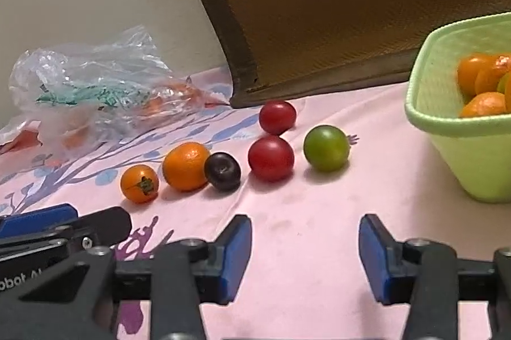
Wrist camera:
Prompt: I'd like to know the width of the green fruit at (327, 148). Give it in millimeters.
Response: ~29mm

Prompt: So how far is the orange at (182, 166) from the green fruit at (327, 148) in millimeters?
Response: ~108mm

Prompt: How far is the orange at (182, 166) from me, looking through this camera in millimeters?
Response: ~295mm

